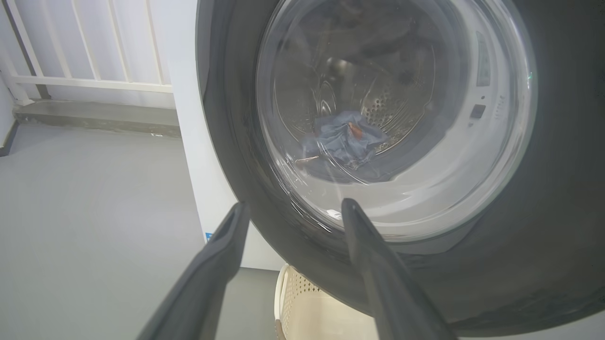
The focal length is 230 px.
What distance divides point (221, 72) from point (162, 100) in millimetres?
1116

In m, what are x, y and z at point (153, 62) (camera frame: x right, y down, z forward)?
(-0.722, -0.568, 1.062)

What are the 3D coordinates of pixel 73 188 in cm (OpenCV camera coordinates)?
(-87.6, 2.5, 82.6)

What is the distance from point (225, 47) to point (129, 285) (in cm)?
59.7

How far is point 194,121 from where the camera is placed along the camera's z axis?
0.390 metres

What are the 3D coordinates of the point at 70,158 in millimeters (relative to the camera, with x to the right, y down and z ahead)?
(-1066, -103, 990)

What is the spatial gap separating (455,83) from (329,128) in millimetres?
222

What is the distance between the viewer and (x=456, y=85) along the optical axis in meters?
0.363

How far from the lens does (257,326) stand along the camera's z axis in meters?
0.498

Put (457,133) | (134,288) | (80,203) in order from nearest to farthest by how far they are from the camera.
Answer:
(457,133) → (134,288) → (80,203)

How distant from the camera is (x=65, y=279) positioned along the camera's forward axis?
539mm

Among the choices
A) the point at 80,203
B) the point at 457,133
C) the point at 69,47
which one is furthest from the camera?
the point at 69,47

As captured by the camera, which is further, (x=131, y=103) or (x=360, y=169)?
(x=131, y=103)

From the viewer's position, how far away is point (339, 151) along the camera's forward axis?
1.554 ft

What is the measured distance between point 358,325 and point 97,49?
1543 millimetres

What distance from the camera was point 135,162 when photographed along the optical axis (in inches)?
39.60

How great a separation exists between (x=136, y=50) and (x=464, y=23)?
4.260 ft

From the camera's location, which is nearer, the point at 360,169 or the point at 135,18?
the point at 360,169

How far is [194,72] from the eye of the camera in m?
0.348

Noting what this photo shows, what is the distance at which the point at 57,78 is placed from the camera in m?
1.087

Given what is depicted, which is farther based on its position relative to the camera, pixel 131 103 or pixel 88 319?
pixel 131 103

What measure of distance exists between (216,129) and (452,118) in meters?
0.396

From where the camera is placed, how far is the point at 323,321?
526 mm
